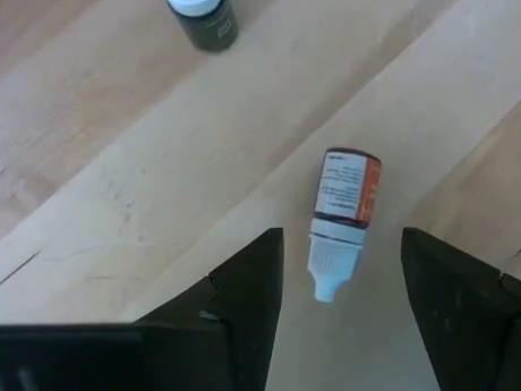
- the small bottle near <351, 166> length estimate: 50 millimeters
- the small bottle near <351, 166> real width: 17 millimeters
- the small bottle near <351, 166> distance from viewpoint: 116 millimeters
